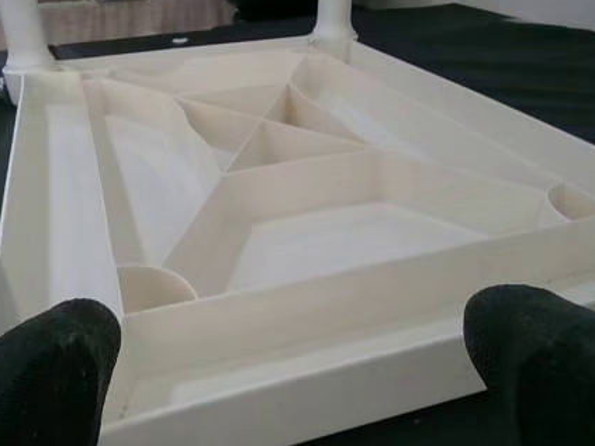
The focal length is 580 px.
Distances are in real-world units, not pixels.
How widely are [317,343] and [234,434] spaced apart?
0.194 ft

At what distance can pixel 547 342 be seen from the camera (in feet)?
0.27

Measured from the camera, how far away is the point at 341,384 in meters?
0.19

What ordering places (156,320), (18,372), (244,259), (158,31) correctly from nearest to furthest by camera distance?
(18,372) → (156,320) → (244,259) → (158,31)

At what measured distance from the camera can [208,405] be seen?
17.4 centimetres

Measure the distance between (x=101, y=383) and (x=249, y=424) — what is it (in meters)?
0.10

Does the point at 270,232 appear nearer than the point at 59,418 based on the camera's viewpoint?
No

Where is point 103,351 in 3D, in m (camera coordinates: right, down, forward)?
(-0.031, 0.021, 0.090)

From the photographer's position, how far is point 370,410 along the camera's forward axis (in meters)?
0.20

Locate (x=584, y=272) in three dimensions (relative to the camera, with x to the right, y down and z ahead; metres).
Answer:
(0.133, 0.023, 0.274)

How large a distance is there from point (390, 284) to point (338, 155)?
138 mm

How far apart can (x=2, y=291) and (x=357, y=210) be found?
0.24 metres

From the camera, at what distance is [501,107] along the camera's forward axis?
1.393 feet

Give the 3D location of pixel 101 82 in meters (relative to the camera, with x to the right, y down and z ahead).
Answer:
(-0.181, -0.130, 0.521)

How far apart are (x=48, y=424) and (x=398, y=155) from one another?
31.0 centimetres

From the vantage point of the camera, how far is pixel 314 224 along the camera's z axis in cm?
33.8

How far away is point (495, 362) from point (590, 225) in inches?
7.79

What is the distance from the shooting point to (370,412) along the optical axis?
19.8 cm

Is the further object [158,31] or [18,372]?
[158,31]

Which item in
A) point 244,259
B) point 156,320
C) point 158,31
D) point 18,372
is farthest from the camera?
point 158,31

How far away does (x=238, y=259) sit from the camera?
0.30 m

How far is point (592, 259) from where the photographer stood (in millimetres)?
273
